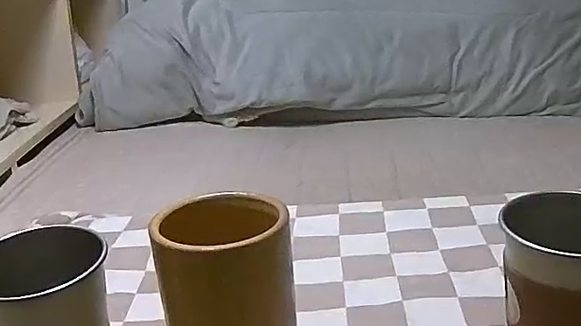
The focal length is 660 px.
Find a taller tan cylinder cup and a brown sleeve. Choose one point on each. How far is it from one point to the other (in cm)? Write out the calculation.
Taller tan cylinder cup: at (228, 313), depth ≈ 31.0 cm
Brown sleeve: at (570, 301), depth ≈ 32.9 cm
Offset in the image plane ≈ 17.3 cm
Depth offset = 32.9 - 31.0 = 1.9 cm
Distance = sqrt(offset in the image plane^2 + depth offset^2) = sqrt(17.3^2 + 1.9^2) = 17.4 cm
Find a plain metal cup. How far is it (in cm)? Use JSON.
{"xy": [40, 308], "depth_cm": 29.2}
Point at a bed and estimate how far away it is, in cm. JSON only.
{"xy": [543, 138], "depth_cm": 106.2}
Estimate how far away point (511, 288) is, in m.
0.35
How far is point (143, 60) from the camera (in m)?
1.09
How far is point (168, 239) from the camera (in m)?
0.30
